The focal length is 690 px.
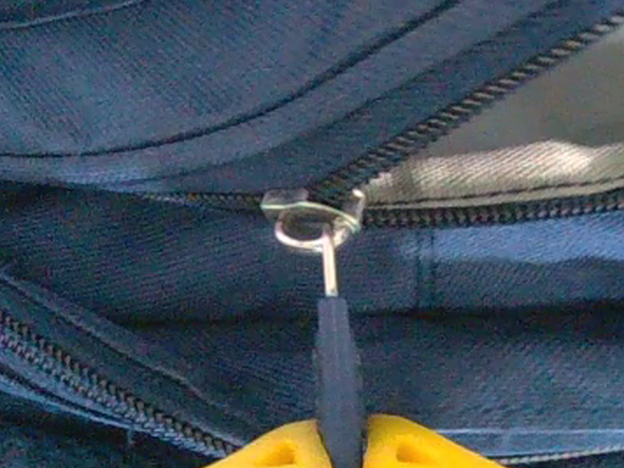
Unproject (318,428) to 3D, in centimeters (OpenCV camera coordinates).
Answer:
(0.1, 2.5, 8.8)

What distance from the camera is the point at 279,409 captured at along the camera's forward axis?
10.9cm

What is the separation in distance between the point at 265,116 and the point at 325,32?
0.047ft

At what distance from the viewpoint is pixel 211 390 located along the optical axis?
0.111 m

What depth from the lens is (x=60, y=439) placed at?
13.7 cm

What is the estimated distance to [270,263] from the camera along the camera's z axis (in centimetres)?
11.6

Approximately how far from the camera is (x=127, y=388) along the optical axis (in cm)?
10.9

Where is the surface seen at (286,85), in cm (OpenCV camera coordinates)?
(-0.4, -2.1, 9.6)

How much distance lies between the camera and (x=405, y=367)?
11.0cm

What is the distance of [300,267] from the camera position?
11.7 cm

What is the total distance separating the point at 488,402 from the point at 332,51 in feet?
0.190

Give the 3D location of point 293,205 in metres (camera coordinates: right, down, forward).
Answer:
(-0.003, -0.004, 0.099)

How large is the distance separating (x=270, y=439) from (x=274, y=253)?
0.038 m

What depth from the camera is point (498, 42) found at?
8.5 centimetres

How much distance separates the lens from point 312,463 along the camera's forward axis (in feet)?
0.261
